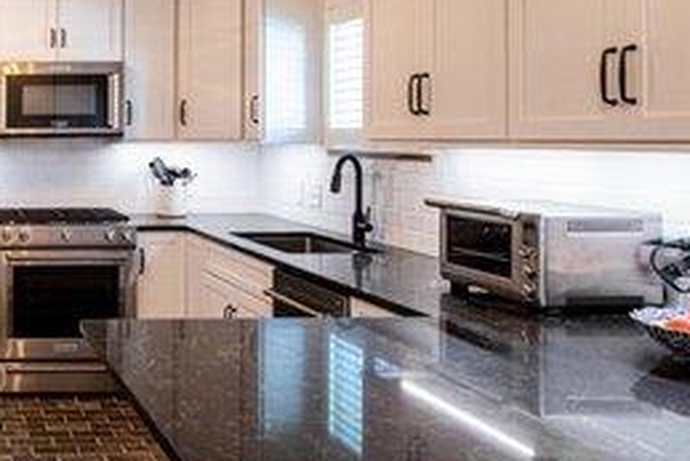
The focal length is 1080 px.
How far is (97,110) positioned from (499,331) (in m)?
4.00

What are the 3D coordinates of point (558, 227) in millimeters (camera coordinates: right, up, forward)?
(539, 3, 2855)

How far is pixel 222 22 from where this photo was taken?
598cm

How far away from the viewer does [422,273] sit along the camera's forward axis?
3.90 metres

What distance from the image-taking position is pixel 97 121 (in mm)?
6081

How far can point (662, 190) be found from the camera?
2.99 meters

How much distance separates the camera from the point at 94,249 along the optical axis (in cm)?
587

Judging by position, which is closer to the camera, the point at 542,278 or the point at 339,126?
the point at 542,278

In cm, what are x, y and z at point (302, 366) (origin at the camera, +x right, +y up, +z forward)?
(-8, -26, 210)

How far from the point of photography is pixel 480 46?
3.24 m

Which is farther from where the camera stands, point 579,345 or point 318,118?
point 318,118

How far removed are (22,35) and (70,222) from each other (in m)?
1.13

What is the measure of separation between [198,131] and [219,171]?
507mm

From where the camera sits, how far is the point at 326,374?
80.1 inches

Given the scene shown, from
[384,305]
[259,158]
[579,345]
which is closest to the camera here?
[579,345]

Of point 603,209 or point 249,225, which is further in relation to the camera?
point 249,225

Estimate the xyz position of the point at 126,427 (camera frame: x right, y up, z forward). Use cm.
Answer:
(-108, -97, 523)

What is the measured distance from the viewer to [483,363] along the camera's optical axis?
222cm

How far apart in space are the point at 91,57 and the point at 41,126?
19.9 inches

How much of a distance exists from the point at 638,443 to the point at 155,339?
109cm

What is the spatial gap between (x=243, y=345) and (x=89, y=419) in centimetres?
334

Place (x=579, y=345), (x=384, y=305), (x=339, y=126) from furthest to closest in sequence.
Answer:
1. (x=339, y=126)
2. (x=384, y=305)
3. (x=579, y=345)

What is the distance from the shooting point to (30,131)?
6.01 meters
